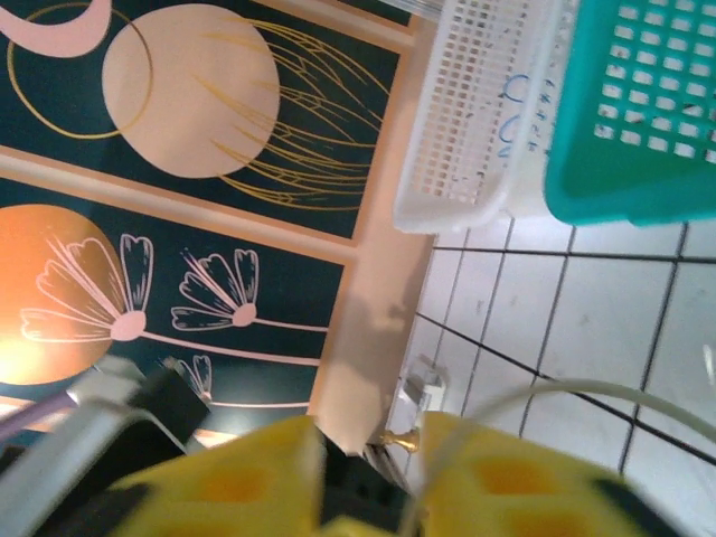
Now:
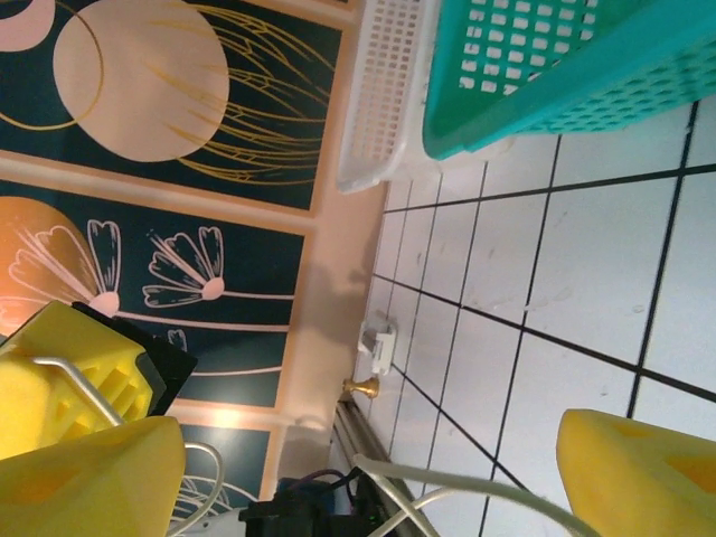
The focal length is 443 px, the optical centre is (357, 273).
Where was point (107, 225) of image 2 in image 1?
[141, 241]
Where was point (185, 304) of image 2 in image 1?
[214, 329]
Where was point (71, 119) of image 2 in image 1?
[114, 129]
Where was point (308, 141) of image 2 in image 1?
[355, 166]
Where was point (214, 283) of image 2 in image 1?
[245, 309]
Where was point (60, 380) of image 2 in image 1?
out of view
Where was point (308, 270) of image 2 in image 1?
[345, 301]
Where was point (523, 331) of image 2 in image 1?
[635, 425]
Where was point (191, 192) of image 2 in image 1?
[231, 212]
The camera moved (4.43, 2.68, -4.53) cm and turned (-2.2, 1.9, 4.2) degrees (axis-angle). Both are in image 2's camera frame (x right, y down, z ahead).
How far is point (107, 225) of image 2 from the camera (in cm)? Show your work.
Same point in image 1: (141, 241)
Lens distortion: small
Corrected for the turn = (141, 241) rotated by (2.2, -1.9, -4.2) degrees = (119, 240)
Parallax in y = 240 - 225 = 15 px
Pixels from centre = 240 - 273 = -33 px
Depth = (focal length * move down - pixels from centre * move ahead) / parallax = (443 * 2.68 - (-33) * (-4.53)) / 15 = (1187.24 - 149.49) / 15 = 1037.75 / 15 = 69.2 cm
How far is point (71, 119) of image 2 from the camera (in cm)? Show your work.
Same point in image 1: (114, 129)
Lens distortion: small
Corrected for the turn = (114, 129) rotated by (2.2, -1.9, -4.2) degrees = (80, 126)
Parallax in x = 80 - 71 = 9 px, too small to triangulate
Depth ≈ 66.2 cm
